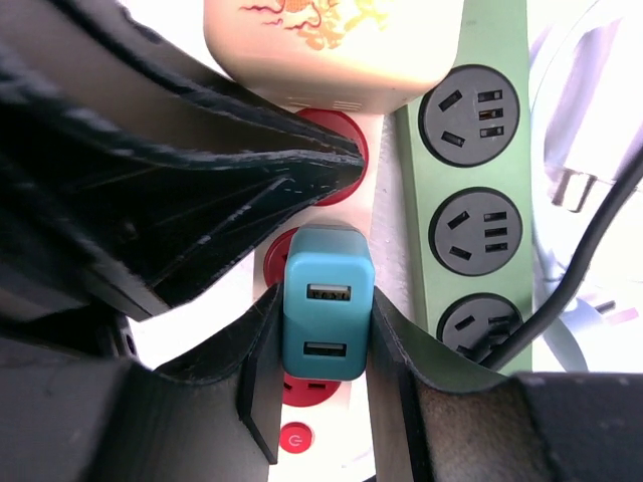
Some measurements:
Q: Please state where the teal plug is relative to the camera as three numbers (x, y, z) in inches, using axes x forward, y left, z up.
A: [4.6, 0.0, -0.4]
Q: Give me the position of the green power strip, taking the gripper's closed fingertip point as the reference, in inches along the camera axes (x forward, y left, z up).
A: [0.5, -2.3, 0.8]
